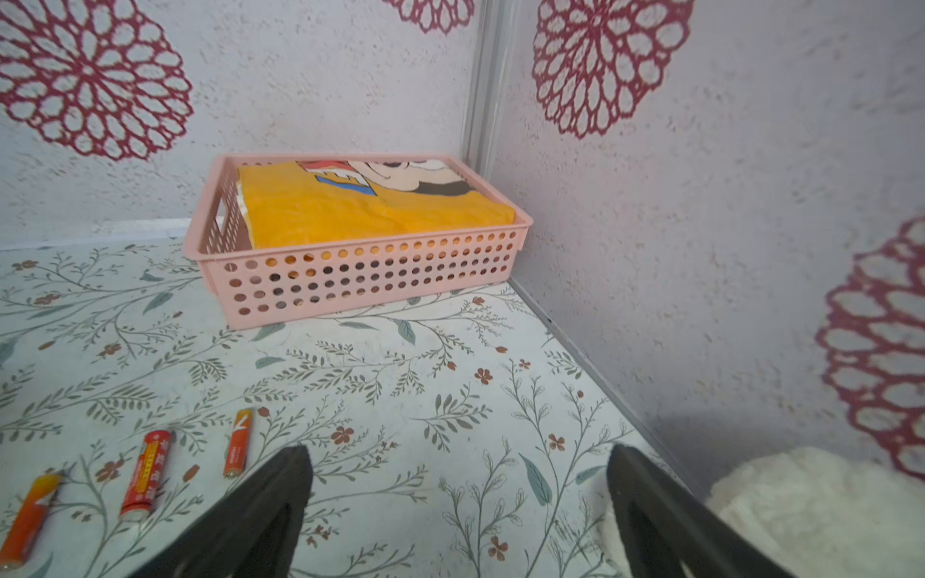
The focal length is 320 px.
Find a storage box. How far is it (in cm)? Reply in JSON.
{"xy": [271, 285], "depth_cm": 29.0}
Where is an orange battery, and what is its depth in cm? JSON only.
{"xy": [235, 460], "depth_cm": 21.1}
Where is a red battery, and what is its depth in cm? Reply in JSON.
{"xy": [149, 468], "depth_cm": 19.8}
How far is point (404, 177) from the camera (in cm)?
47.0
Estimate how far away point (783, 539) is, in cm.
15.3
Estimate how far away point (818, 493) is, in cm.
15.6
